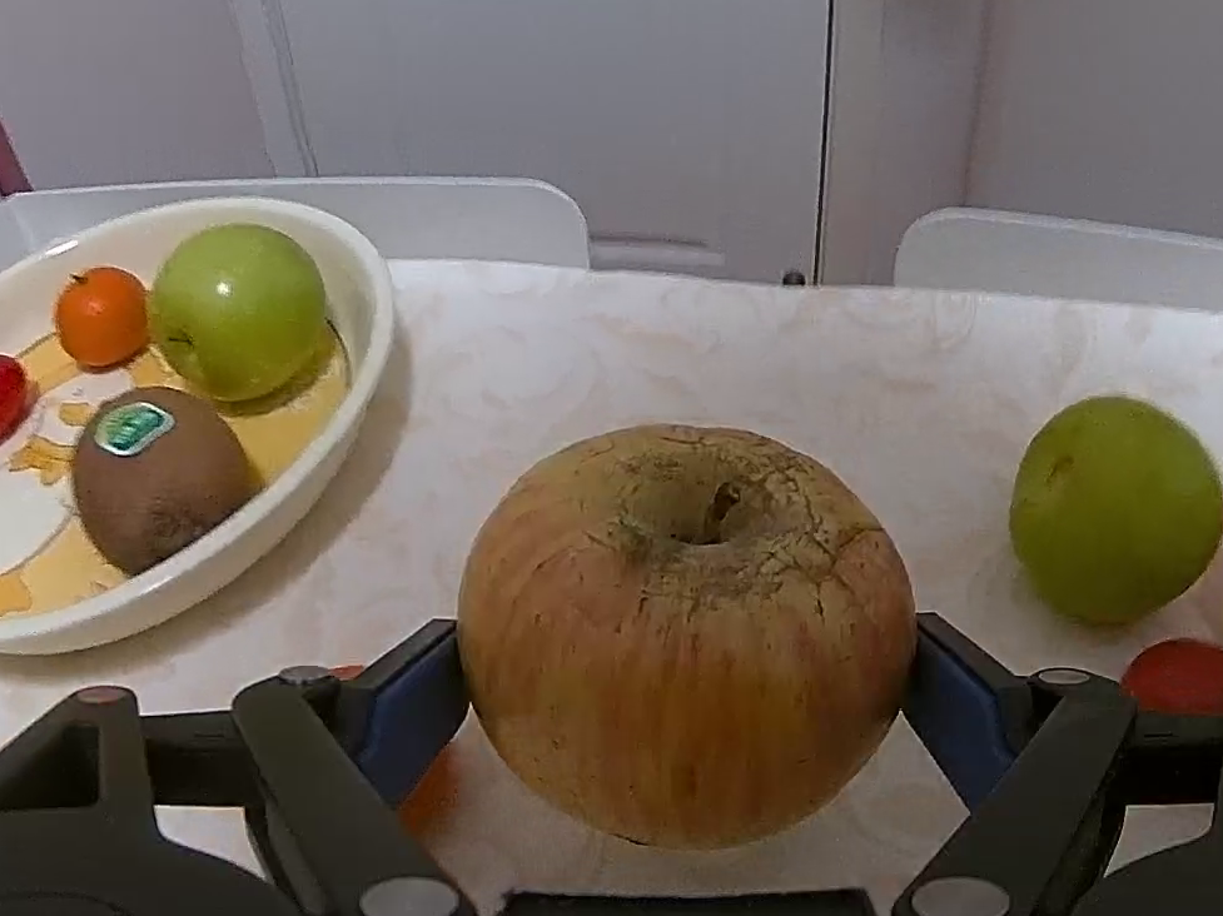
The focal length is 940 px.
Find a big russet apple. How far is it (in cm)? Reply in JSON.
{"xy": [686, 632], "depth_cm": 11.5}
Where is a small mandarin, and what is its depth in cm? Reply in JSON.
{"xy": [98, 312], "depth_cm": 27.1}
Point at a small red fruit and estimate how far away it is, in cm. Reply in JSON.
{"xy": [1186, 673], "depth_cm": 17.5}
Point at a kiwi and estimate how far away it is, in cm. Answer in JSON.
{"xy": [163, 478], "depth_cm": 20.0}
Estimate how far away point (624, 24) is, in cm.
110.5
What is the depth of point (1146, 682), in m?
0.178
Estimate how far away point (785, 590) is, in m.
0.120
